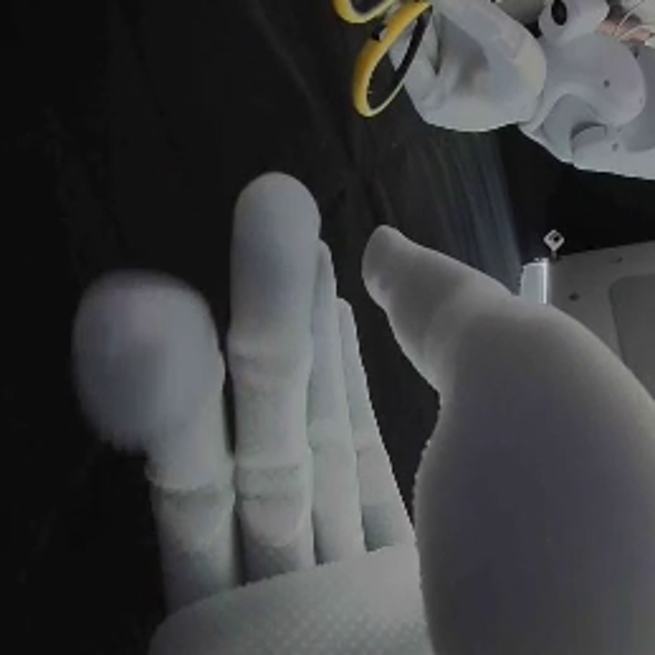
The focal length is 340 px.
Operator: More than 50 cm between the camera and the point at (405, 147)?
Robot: yes
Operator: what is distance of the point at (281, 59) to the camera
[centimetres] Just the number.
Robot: 62.9
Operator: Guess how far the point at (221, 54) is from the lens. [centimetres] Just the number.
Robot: 52.8
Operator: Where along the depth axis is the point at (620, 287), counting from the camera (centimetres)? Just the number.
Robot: 177.9
